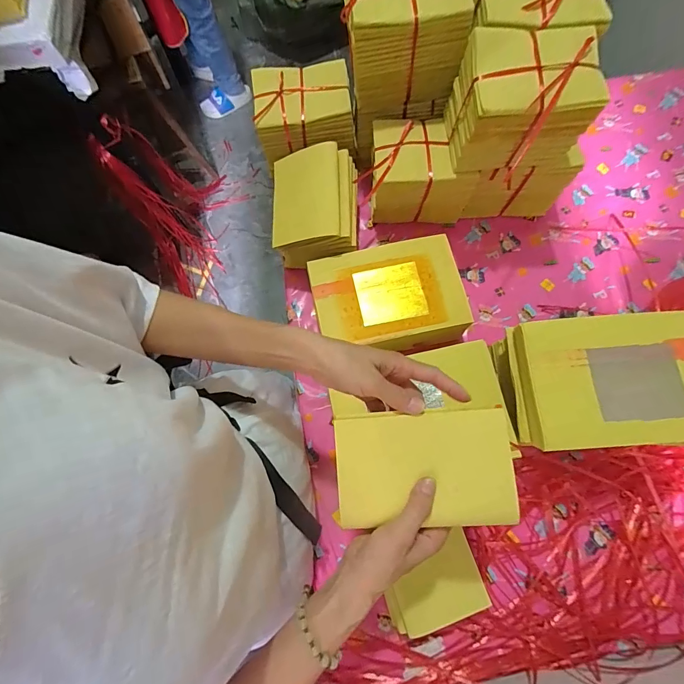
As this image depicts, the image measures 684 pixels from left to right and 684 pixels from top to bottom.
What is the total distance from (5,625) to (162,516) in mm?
79

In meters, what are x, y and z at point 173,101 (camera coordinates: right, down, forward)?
(-0.735, -1.048, 1.588)

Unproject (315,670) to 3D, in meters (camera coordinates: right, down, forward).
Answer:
(-0.023, 0.282, 0.313)

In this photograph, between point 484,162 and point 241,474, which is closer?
point 241,474

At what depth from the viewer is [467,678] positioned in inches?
18.83

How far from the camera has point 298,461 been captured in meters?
0.481

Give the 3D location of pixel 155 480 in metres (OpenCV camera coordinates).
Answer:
(-0.108, 0.080, 0.210)

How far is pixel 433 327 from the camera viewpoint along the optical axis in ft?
1.822

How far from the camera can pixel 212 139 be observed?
1717mm

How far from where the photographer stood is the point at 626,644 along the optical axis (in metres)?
0.515

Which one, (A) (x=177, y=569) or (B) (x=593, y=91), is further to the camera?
(B) (x=593, y=91)

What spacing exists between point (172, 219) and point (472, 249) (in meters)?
1.074

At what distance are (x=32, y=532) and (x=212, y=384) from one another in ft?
1.114

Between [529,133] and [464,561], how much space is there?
1.884ft

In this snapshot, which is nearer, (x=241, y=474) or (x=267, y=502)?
(x=241, y=474)

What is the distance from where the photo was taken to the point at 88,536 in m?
0.169

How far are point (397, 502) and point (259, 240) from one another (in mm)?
1346

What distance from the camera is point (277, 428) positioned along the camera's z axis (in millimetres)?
479

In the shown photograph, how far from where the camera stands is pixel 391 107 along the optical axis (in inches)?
23.30

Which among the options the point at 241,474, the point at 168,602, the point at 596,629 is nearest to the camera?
the point at 168,602

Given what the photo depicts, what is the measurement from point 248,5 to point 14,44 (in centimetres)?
131.4

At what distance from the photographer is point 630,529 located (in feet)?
1.754

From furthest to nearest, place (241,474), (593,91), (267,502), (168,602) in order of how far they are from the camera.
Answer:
1. (593,91)
2. (267,502)
3. (241,474)
4. (168,602)
